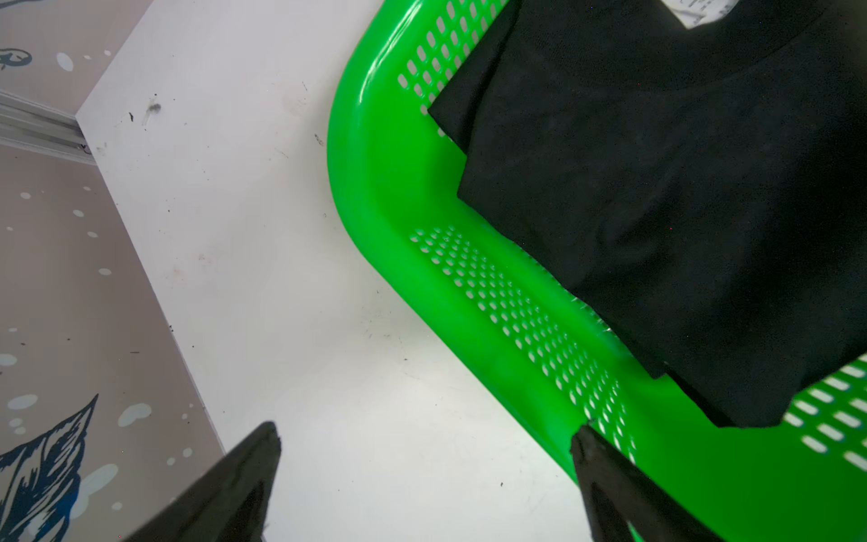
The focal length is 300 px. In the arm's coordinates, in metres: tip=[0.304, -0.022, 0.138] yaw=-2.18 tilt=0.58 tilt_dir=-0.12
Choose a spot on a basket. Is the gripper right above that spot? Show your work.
Basket: pixel (576, 385)
Where the gripper would land: (482, 348)
Error right in the image ≈ 0.052 m
Error up in the image ≈ 0.001 m
Image right, in the arm's axes = (cos(yaw), sin(yaw)) = (cos(-2.18), sin(-2.18)) = (-0.572, -0.820)
Image up, in the arm's axes = (-sin(yaw), cos(yaw)) = (0.820, -0.572)
Move = error right × image right + error up × image up = 0.052 × (-0.572, -0.820) + 0.001 × (0.820, -0.572) = (-0.029, -0.043) m
Goal = tip + move = (0.304, -0.022) + (-0.029, -0.043) = (0.275, -0.065) m
Distance to move = √((-0.029)² + (-0.043)²) = 0.052 m
Lined up (within 0.02 m)? 0.052 ≥ 0.02, so no
